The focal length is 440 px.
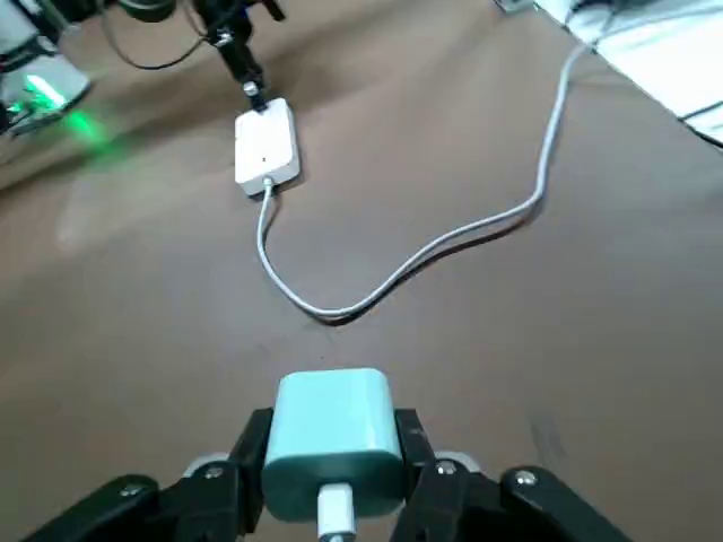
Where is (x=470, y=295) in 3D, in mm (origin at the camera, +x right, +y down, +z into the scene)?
(103, 21, 418)

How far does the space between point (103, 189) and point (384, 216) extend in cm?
57.5

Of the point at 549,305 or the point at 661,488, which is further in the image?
the point at 549,305

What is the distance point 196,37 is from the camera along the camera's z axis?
42.37 inches

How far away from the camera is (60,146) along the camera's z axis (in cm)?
97.9

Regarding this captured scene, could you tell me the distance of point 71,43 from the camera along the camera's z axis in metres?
1.447

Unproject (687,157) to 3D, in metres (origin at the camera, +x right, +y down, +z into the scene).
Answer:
(0.315, -0.112, 0.422)

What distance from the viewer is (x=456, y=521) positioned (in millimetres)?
83

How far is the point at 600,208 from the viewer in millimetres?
422

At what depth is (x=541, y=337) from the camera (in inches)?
14.66

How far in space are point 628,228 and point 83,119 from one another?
3.778ft

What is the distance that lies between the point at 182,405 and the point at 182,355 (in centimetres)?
6.3

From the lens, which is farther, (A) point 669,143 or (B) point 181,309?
(B) point 181,309

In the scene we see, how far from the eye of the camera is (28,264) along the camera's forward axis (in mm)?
730

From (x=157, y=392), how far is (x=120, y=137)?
64.2cm

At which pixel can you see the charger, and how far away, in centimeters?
(333, 410), 14.1 centimeters

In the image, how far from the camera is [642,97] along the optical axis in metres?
0.483

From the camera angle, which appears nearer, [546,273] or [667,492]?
[667,492]
